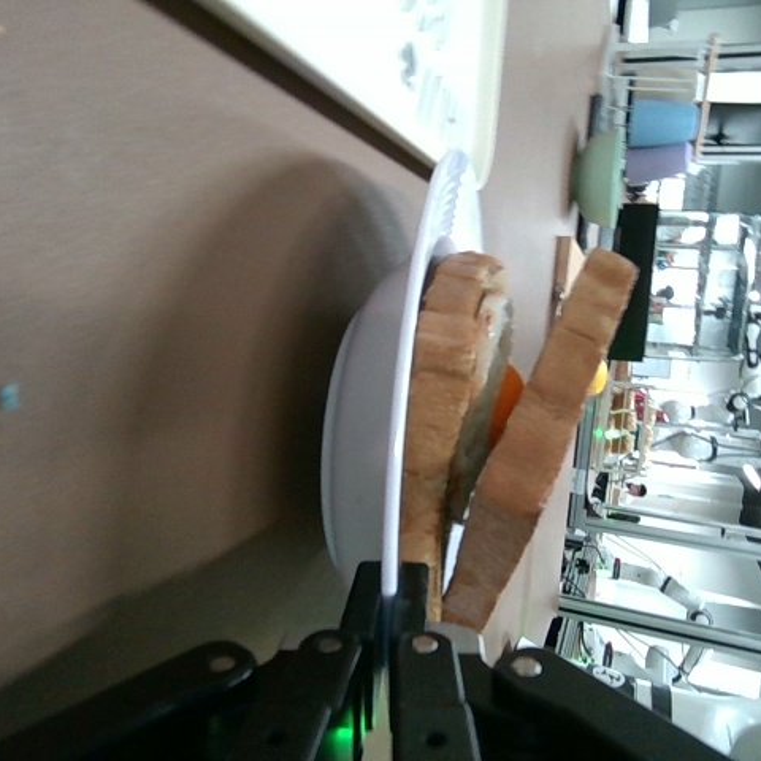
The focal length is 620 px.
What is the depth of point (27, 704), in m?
0.121
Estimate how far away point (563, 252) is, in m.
0.780
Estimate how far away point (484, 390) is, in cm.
18.1
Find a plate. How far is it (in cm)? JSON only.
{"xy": [367, 403], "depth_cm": 15.8}
